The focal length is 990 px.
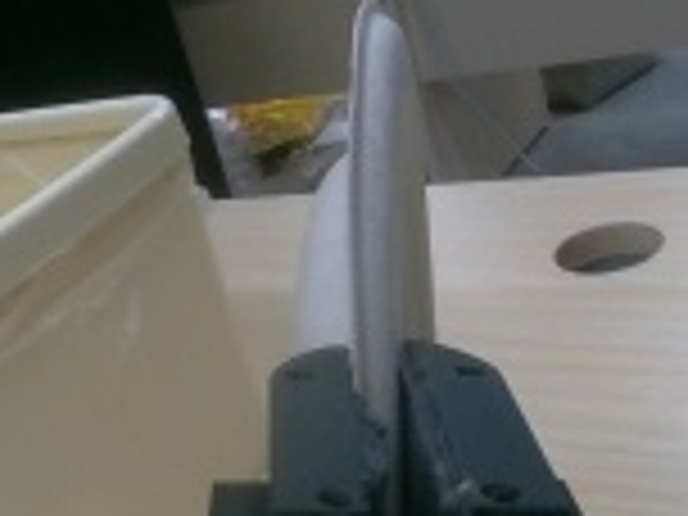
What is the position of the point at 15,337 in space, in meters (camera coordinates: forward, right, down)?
(0.278, -0.095, 0.023)

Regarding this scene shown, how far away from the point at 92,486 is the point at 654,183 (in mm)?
340

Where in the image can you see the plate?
(382,196)

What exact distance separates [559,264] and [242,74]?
5.652 feet

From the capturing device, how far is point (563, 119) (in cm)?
243.4

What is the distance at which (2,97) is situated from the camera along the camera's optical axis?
63.64 inches

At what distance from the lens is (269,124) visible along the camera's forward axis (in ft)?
8.74

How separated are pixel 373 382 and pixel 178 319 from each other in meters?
0.24

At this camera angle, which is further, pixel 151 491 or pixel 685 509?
pixel 151 491

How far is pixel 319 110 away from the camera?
8.610ft

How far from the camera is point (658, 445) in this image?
339 millimetres

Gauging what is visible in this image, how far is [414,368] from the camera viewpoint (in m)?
0.11

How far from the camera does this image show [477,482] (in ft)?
0.26

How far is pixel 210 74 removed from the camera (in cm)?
216.1

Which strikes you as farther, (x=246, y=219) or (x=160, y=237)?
(x=246, y=219)

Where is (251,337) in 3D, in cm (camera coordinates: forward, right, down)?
(49.5, -4.8, 4.1)

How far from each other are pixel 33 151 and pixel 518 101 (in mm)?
1968

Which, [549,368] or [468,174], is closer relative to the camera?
[549,368]
